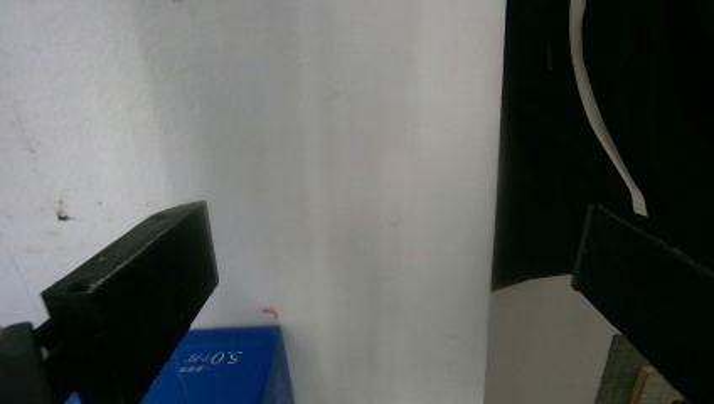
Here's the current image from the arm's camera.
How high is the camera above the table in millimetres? 204mm.
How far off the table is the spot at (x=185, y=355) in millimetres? 24mm.
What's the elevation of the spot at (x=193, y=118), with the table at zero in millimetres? 0mm.
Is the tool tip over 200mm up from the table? Nope.
